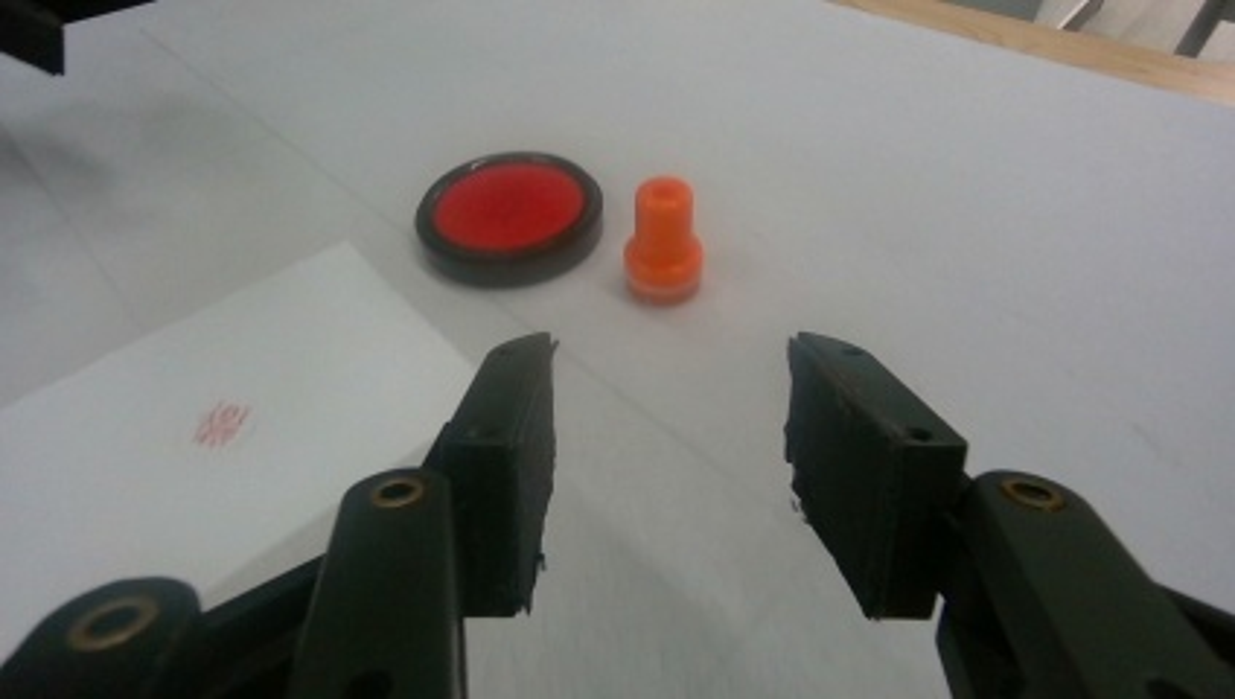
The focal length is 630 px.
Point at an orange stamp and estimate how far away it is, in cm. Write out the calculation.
Location: (665, 246)
Edge pixels: (664, 176), (664, 304)
Apparent size = 304 - 176 = 128 px
True size ≈ 4.1 cm
Distance = focal length × true size / apparent size = 630 × 4.1 / 128 = 20.2 cm
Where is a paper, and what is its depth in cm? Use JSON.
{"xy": [219, 423], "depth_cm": 18.8}
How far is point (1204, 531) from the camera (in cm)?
15.1
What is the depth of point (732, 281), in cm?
21.7
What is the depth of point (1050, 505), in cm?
6.5
